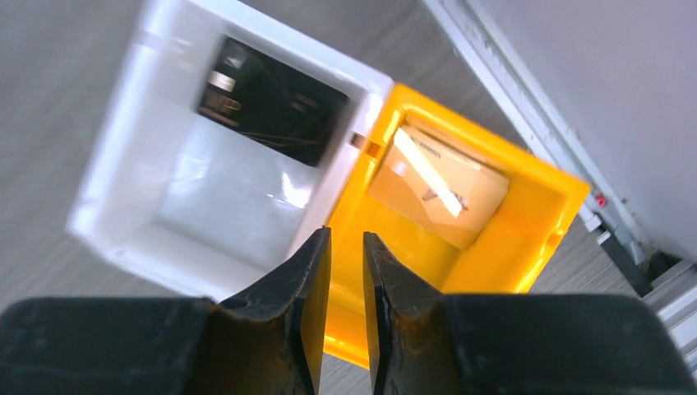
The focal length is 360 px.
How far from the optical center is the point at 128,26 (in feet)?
0.79

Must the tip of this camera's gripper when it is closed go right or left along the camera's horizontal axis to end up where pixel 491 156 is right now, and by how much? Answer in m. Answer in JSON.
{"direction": "right", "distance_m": 0.079}

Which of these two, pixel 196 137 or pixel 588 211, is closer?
pixel 196 137

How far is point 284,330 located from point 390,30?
230 mm

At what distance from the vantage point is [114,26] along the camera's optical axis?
0.24 metres

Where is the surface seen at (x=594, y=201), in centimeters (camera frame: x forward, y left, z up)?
(31.7, -22.0, -0.2)

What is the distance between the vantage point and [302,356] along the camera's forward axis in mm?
87

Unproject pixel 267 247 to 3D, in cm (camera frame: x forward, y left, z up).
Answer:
(26.6, 6.2, -3.6)

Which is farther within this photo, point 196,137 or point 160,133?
point 196,137

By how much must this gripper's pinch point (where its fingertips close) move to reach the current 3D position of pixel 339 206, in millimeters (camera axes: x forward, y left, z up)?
(39, 3, 13)

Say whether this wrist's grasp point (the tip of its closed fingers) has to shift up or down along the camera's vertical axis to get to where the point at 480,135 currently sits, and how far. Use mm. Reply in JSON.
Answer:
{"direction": "up", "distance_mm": 50}

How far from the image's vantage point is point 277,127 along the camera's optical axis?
23.4 centimetres

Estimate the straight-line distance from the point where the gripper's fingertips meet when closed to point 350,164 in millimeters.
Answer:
47

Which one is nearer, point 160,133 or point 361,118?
point 361,118

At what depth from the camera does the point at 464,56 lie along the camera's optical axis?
0.25m

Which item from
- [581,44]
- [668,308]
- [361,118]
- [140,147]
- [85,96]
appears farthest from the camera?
[668,308]

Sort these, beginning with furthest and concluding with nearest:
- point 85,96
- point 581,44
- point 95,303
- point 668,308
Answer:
1. point 668,308
2. point 85,96
3. point 581,44
4. point 95,303

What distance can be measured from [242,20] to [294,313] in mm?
148

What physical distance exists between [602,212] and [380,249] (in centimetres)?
29.1

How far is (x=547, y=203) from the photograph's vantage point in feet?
0.67

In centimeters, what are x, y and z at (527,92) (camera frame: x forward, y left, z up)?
(29.4, -14.7, 8.8)

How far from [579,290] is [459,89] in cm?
18.7

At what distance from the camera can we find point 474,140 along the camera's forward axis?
0.18m

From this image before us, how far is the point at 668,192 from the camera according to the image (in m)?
0.27

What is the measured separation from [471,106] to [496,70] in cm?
4.4

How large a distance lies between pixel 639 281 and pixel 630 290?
0.03 metres

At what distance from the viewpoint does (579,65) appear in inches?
9.40
